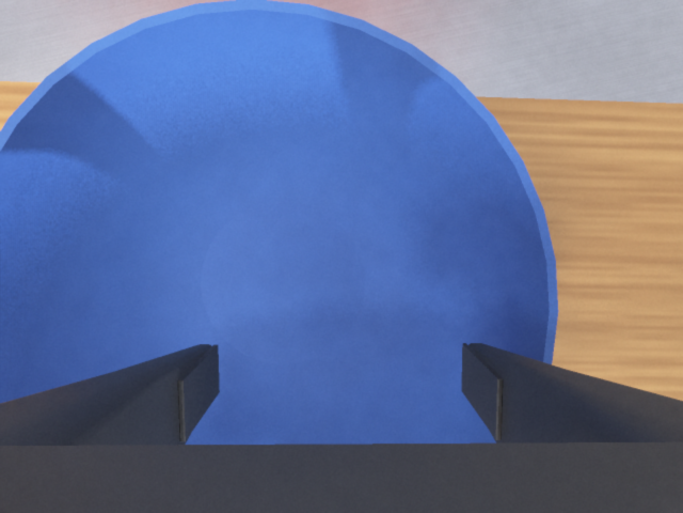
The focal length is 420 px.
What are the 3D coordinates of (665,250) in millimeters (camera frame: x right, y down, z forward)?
(160, -3, 210)

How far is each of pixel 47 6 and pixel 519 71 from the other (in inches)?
8.59

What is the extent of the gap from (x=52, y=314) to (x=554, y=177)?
0.225 m

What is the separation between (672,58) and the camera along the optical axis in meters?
0.202

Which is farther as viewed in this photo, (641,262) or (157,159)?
(641,262)

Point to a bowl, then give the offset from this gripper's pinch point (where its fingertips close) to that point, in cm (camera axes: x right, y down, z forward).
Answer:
(270,226), offset (-3.3, -5.4, 4.8)

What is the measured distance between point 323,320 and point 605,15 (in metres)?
0.195

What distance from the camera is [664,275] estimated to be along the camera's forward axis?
0.211m

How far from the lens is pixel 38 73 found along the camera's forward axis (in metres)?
0.194

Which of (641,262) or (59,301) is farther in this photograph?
(641,262)

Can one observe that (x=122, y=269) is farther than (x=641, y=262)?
No

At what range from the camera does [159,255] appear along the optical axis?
0.630 ft

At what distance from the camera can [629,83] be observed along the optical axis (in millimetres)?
202

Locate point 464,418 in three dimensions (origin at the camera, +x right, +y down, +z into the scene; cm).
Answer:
(4.7, 6.2, 16.3)

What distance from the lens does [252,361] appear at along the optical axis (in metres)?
0.204

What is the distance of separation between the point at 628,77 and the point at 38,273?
26.8 centimetres

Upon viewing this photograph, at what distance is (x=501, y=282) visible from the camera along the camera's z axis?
15.9 centimetres

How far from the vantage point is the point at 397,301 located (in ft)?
0.653
